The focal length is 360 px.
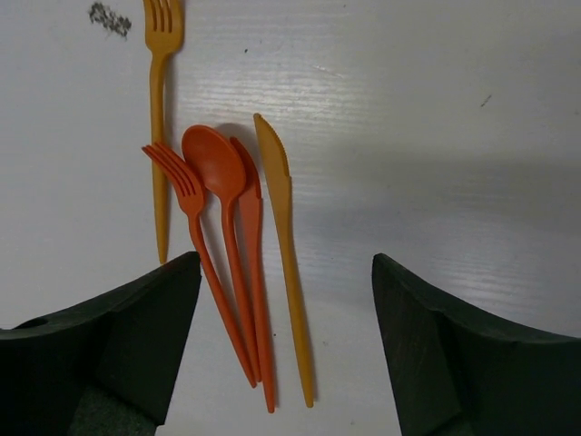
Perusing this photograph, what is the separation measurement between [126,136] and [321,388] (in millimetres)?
205

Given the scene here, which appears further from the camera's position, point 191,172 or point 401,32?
point 191,172

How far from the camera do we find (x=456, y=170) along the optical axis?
170 millimetres

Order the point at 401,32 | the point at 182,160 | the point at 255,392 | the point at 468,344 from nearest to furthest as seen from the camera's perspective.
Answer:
the point at 468,344, the point at 401,32, the point at 182,160, the point at 255,392

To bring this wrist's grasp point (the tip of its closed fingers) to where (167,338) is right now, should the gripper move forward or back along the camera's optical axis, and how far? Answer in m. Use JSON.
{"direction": "back", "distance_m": 0.034}

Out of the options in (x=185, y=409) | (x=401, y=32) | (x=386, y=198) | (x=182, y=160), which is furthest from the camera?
(x=185, y=409)

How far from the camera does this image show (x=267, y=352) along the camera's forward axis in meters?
0.234

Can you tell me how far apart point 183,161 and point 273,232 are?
0.218ft

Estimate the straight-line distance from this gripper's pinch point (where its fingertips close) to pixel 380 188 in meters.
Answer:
0.068

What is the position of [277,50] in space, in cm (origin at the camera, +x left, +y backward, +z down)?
(1.1, -17.8, -8.3)

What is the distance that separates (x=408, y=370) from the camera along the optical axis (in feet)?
0.331

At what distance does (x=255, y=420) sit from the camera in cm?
26.2

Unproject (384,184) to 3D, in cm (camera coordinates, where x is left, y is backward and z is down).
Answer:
(-4.4, -18.2, -1.6)

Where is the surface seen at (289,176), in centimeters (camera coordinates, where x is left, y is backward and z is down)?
(0.5, -19.6, -2.1)

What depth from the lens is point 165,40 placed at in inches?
7.52

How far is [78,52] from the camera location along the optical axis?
213 millimetres

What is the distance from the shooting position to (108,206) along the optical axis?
0.795ft

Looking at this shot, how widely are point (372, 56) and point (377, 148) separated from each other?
0.043m

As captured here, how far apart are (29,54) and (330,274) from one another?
9.24 inches

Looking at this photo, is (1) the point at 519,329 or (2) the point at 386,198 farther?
(2) the point at 386,198

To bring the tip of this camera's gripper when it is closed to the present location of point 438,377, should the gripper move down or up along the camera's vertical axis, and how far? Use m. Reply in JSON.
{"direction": "down", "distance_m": 0.017}

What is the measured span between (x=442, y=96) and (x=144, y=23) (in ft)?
0.535

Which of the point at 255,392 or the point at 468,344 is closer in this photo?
the point at 468,344

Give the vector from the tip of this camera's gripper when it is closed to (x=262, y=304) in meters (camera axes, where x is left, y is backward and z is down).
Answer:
(0.017, -0.075, 0.037)

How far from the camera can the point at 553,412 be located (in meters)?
0.049

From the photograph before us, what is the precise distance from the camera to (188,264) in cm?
13.6

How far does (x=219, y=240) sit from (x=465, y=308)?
16.3 cm
